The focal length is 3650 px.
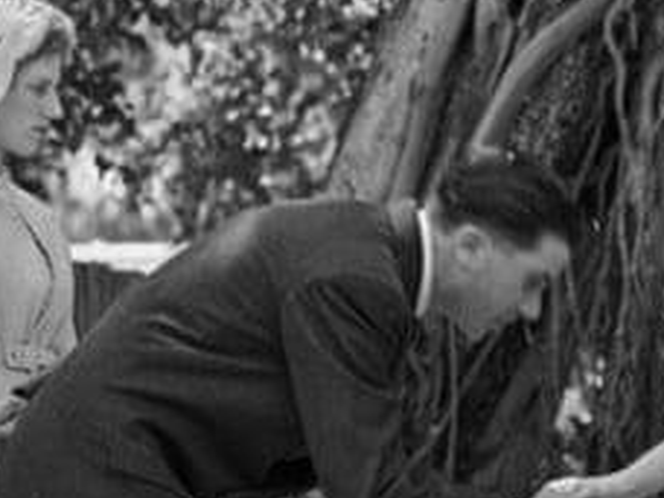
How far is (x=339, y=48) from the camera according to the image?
1090 cm

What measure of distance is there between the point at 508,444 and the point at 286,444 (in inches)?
143

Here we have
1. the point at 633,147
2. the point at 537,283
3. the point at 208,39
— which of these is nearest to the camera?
the point at 537,283

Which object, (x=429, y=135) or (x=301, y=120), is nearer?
(x=429, y=135)

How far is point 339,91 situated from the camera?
11210 millimetres

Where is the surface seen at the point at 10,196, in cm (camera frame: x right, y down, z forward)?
(-57, -9, 645)

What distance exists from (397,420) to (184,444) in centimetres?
30

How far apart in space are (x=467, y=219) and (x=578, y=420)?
398 cm

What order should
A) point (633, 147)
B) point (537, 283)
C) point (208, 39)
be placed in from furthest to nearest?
point (208, 39)
point (633, 147)
point (537, 283)

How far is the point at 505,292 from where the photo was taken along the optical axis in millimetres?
4932

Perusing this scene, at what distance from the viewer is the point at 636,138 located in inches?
323

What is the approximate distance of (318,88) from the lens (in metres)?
11.5

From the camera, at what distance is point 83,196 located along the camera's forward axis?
1924 cm

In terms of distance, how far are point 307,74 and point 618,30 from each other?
326 cm

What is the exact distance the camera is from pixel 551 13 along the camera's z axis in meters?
8.25

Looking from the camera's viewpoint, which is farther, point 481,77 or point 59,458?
point 481,77

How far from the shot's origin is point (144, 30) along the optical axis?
39.0ft

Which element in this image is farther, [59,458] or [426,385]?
[426,385]

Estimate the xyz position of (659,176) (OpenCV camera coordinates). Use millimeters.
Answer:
(740, -164, 8224)

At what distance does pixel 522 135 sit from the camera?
8.27 meters

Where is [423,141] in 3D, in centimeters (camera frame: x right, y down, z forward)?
(21, -25, 851)

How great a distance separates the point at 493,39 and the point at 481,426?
93 cm

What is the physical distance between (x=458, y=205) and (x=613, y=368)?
3.37m
